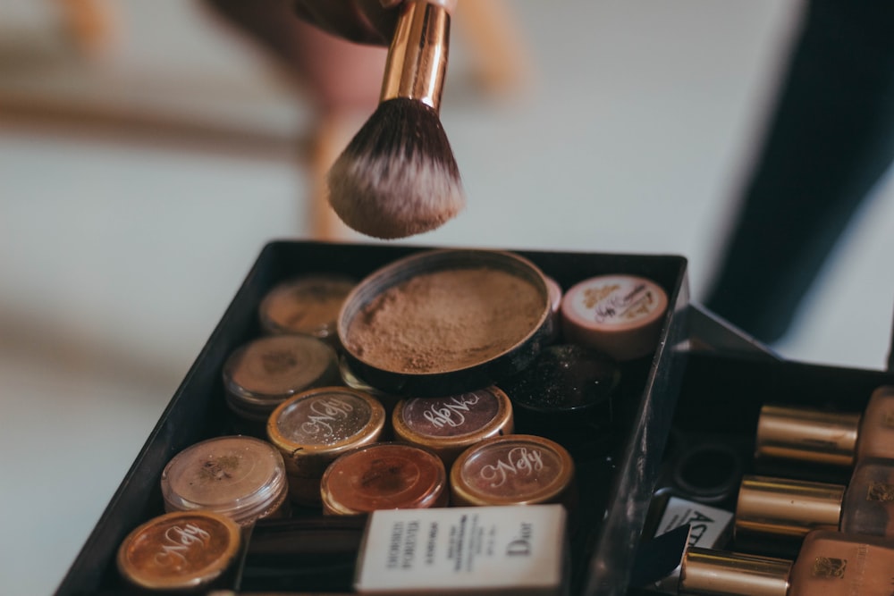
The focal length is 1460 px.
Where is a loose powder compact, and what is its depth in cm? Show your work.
Pixel: (445, 322)
Opposite edges: (341, 341), (549, 302)
Apparent size = √((549 − 341)² + (341 − 302)²) = 212 px
Actual size ≈ 6.5 cm
Distance from the camera = focal length × actual size / apparent size = 1460 × 6.5 / 212 = 44.8 cm
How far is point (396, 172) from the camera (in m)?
0.392
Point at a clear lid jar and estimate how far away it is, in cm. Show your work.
Pixel: (227, 479)
Opposite edges: (162, 477), (285, 481)
Apparent size = √((285 − 162)² + (481 − 477)²) = 123 px
Actual size ≈ 3.4 cm
Distance from the camera = focal length × actual size / apparent size = 1460 × 3.4 / 123 = 40.4 cm
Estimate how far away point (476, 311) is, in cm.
45.5
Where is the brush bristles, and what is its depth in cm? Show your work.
Pixel: (398, 174)
Opposite edges: (367, 235), (428, 106)
Apparent size = √((428 − 367)² + (235 − 106)²) = 143 px
Actual size ≈ 3.9 cm
Distance from the camera = focal length × actual size / apparent size = 1460 × 3.9 / 143 = 39.8 cm
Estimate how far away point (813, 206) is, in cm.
59.8
